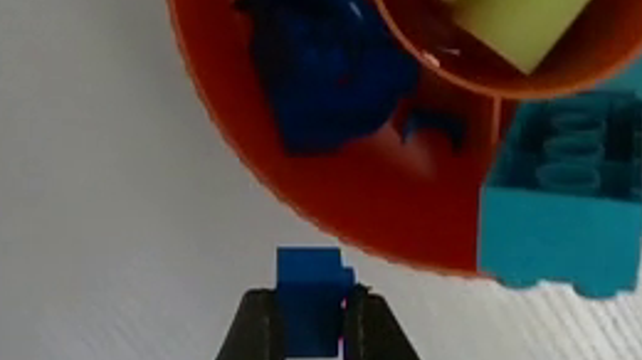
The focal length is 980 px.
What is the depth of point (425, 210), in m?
0.245
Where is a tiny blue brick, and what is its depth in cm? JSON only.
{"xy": [314, 282], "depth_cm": 13.7}
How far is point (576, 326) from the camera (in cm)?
31.6
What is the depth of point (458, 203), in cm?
24.4
